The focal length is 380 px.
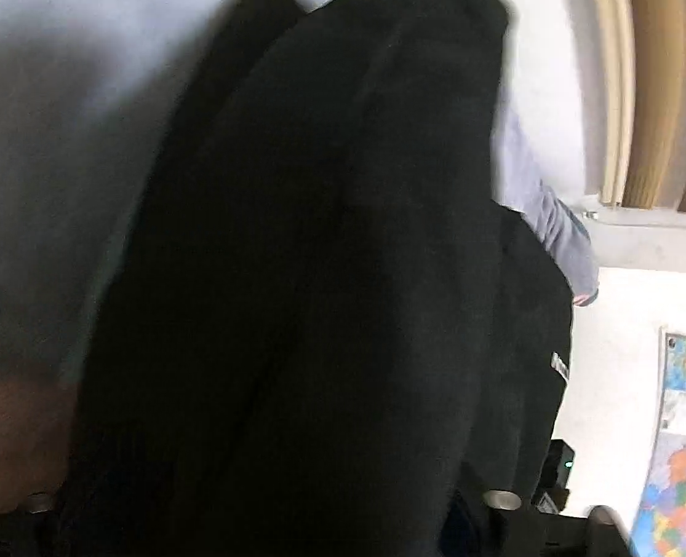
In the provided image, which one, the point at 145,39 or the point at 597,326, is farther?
the point at 597,326

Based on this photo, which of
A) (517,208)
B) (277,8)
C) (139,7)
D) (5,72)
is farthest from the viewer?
(517,208)

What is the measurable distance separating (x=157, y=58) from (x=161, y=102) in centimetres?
1.3

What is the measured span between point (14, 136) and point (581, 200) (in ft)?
3.61

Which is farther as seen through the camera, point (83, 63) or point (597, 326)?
point (597, 326)

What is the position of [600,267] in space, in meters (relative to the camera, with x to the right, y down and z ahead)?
(0.674, -0.049, 0.823)

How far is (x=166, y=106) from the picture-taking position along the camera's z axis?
8.4 centimetres

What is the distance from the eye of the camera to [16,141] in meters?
0.05

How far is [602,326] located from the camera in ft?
2.86

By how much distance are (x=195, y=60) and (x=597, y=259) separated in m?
1.01

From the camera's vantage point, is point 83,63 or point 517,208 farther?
point 517,208

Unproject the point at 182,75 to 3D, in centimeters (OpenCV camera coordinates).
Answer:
(-4.1, -5.7, 8.7)

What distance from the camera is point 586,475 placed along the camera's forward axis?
0.79 m

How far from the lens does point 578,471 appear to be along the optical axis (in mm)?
813

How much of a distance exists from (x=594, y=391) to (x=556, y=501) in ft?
2.12

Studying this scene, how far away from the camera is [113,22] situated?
64mm

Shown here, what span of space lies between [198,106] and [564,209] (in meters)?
0.92

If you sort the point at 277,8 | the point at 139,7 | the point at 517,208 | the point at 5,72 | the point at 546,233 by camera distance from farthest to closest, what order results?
the point at 546,233
the point at 517,208
the point at 277,8
the point at 139,7
the point at 5,72

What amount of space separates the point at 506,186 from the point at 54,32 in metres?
0.59

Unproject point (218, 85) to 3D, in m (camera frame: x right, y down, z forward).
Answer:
(-0.034, -0.059, 0.099)

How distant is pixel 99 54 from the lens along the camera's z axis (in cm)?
6.4

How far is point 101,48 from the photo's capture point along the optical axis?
6.4cm

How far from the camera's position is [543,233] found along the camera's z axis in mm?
759
